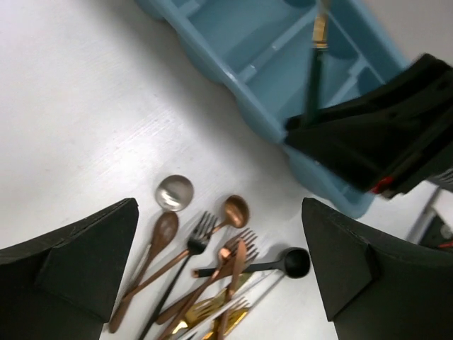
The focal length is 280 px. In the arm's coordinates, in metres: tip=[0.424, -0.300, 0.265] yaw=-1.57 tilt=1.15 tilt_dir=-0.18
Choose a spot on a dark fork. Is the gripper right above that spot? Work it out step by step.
Dark fork: at (200, 236)
Spot straight below the gripper: (158, 223)
Offset right in the picture ≈ 0.056 m
Offset up in the picture ≈ -0.018 m
Picture right, in the arm's axes = (cos(yaw), sin(yaw)) = (cos(-1.57), sin(-1.57)) = (0.001, -1.000)
Picture up, in the arm's axes = (-sin(yaw), cos(yaw)) = (1.000, 0.001)
Move = offset right × picture right + offset up × picture up = 0.056 × (0.001, -1.000) + (-0.018) × (1.000, 0.001) = (-0.018, -0.056) m
Goal = tip + move = (0.424, -0.300) + (-0.018, -0.056) = (0.406, -0.356) m
Length of the move = √((-0.018)² + (-0.056)²) = 0.059 m
Lined up (within 0.02 m)? 0.059 ≥ 0.02, so no
